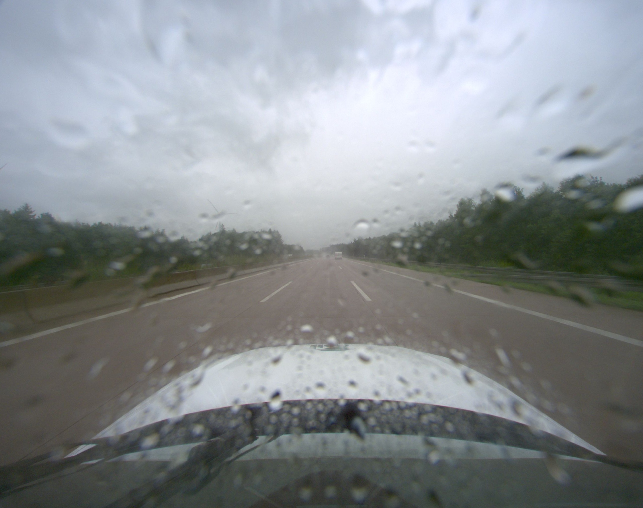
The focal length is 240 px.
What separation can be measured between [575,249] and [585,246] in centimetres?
82

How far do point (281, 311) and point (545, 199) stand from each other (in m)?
45.3

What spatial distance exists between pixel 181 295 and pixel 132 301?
1551 mm

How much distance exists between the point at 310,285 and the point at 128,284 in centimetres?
710

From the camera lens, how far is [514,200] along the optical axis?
38.2 meters

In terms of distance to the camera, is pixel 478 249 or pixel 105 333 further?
pixel 478 249

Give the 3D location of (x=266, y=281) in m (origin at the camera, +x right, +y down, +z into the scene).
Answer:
(-3.46, 1.64, 13.89)

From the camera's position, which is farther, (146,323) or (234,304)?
(234,304)

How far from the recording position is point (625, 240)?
801 inches

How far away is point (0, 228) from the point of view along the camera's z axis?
4098cm

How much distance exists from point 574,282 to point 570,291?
1.34ft

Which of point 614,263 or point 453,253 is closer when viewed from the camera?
point 614,263

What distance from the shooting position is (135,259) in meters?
8.85

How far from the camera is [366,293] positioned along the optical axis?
9.47 metres

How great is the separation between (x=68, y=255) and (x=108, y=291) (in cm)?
6223

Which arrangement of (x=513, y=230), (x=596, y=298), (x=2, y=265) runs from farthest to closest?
(x=2, y=265) > (x=513, y=230) > (x=596, y=298)

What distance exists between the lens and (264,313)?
21.0 ft

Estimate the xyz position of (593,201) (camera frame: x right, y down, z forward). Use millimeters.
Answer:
(33117, -6260, 29815)

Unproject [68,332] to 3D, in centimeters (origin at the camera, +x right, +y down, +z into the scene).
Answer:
(-535, 163, 500)

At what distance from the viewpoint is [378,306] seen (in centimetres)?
704

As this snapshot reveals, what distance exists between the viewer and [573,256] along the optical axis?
82.9 ft

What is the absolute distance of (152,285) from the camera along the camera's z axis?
9569 mm

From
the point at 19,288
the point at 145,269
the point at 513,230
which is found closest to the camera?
the point at 19,288
